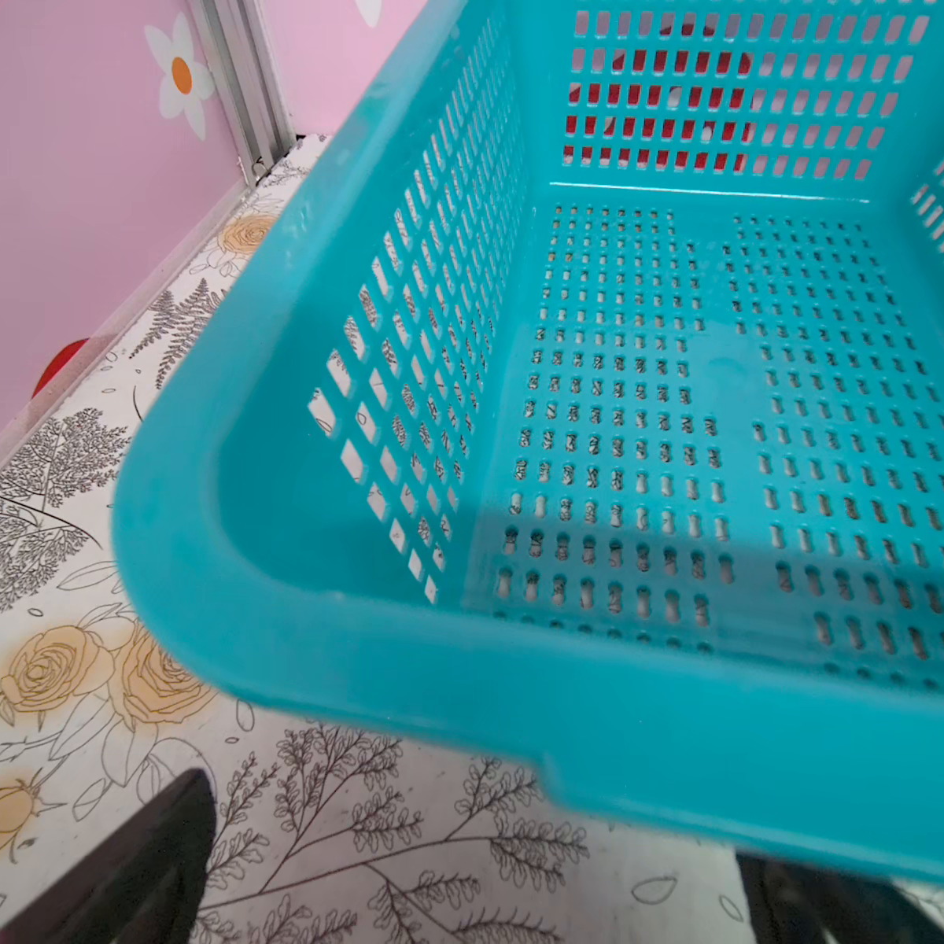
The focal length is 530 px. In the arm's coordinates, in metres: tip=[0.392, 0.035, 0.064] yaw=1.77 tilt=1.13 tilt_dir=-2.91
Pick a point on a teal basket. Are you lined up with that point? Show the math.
Teal basket: at (695, 450)
Going straight down, the gripper lands at: (471, 801)
Gap right in the picture ≈ 0.083 m
Gap up in the picture ≈ 0.119 m
Picture right, in the arm's axes = (cos(yaw), sin(yaw)) = (cos(1.77), sin(1.77)) = (-0.198, 0.980)
Picture up, in the arm's axes = (-sin(yaw), cos(yaw)) = (-0.980, -0.198)
Move = gap right × picture right + gap up × picture up = 0.083 × (-0.198, 0.980) + 0.119 × (-0.980, -0.198) = (-0.133, 0.058) m
New position = tip + move = (0.392, 0.035) + (-0.133, 0.058) = (0.259, 0.093) m
Length of the move = √((-0.133)² + 0.058²) = 0.145 m
Lined up (within 0.02 m)? 0.145 ≥ 0.02, so no
